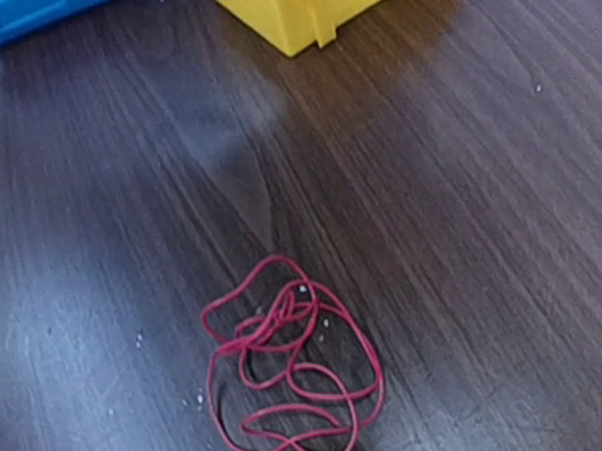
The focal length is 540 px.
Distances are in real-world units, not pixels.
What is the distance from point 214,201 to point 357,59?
0.433 ft

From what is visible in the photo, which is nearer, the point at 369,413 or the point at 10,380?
the point at 369,413

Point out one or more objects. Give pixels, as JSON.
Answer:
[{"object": "red cable", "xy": [290, 363]}]

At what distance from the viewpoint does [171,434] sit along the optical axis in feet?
0.80

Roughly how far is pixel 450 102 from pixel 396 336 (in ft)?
0.48

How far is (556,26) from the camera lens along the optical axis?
0.33 m

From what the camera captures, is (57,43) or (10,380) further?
(57,43)

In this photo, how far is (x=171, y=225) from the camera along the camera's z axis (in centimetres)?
30.1

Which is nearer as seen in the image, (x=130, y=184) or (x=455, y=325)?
(x=455, y=325)

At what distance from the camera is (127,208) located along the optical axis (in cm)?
31.2

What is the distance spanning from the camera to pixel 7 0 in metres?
0.37

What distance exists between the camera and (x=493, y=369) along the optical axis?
0.774ft

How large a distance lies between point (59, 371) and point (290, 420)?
133mm

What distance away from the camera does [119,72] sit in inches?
14.63

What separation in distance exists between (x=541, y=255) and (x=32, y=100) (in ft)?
1.22

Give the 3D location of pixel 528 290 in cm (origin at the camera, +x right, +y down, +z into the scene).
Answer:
(11.3, 3.1, 25.1)

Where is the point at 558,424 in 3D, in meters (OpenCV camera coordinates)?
(0.120, 0.091, 0.218)

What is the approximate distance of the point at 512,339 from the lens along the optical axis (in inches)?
9.48
